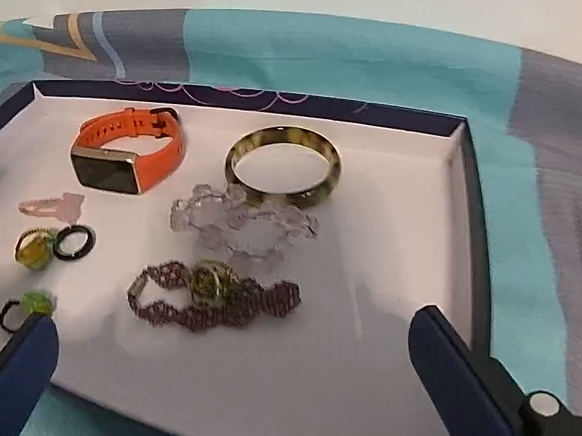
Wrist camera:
Question: What depth does the camera see the orange smartwatch located at 105,169 at, in inches? Number only.
Answer: 8.9

Question: I'm curious how wide the orange smartwatch located at 105,169 is. (in inches) Number only.
Answer: 2.5

Question: Quick check: how far is the white tray located at 321,390 from the orange smartwatch located at 105,169, in inches? Number only.
Answer: 6.1

Question: How far into the scene is the white tray located at 321,390, counting from the camera, in inches? Number only.
Answer: 5.7

